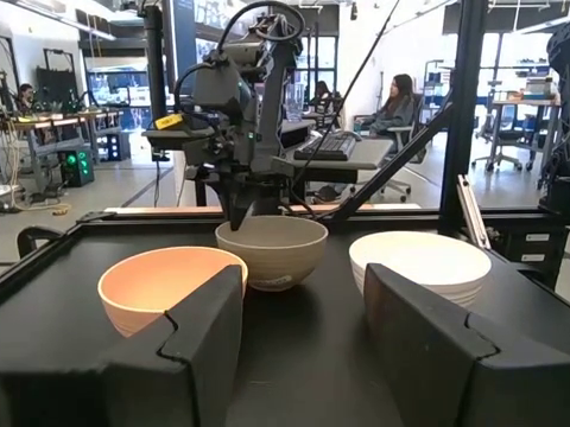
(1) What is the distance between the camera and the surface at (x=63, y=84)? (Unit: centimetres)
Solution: 472 cm
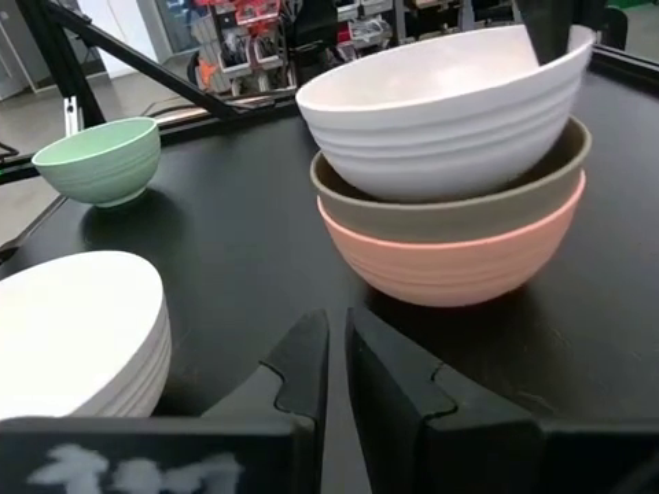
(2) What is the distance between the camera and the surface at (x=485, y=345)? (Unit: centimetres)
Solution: 26 cm
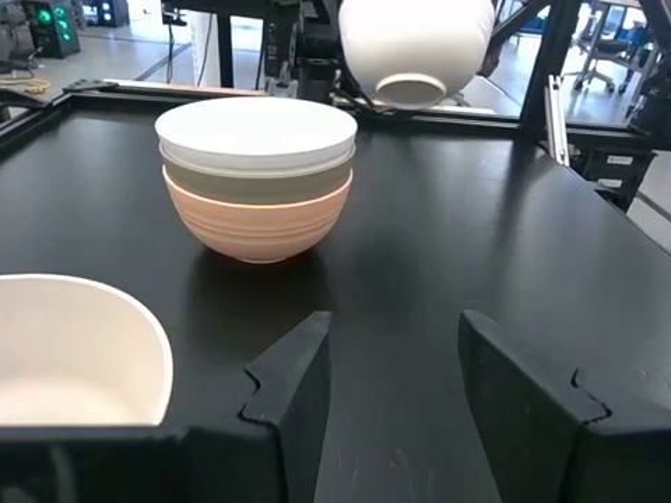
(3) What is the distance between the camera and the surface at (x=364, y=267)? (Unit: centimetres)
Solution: 40 cm
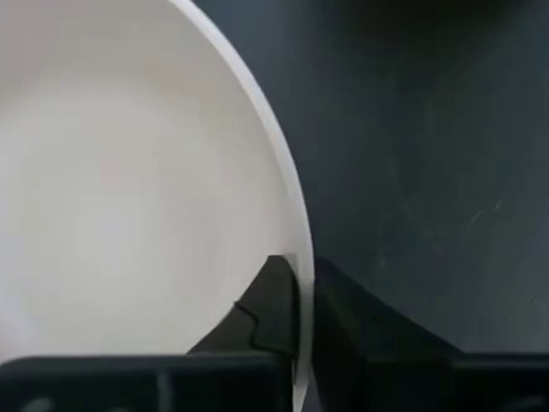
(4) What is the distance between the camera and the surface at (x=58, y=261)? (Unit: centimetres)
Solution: 15 cm
